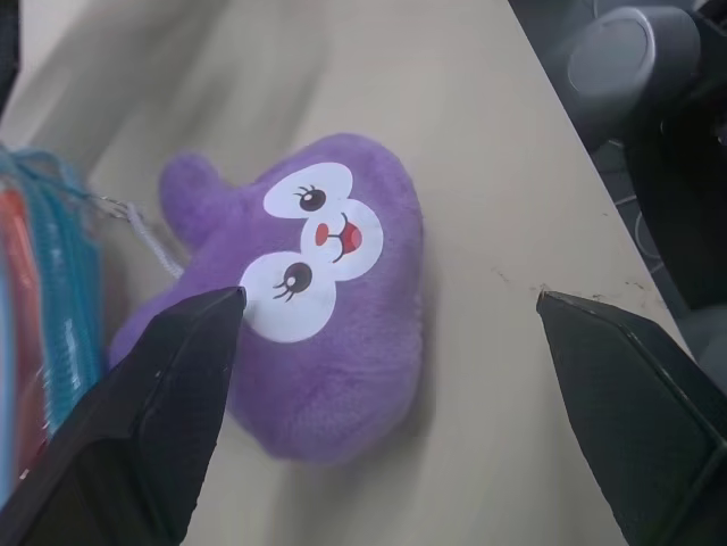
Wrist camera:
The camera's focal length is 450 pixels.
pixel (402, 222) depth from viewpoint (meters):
0.127
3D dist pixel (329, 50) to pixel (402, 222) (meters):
0.133
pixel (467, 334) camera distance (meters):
0.150
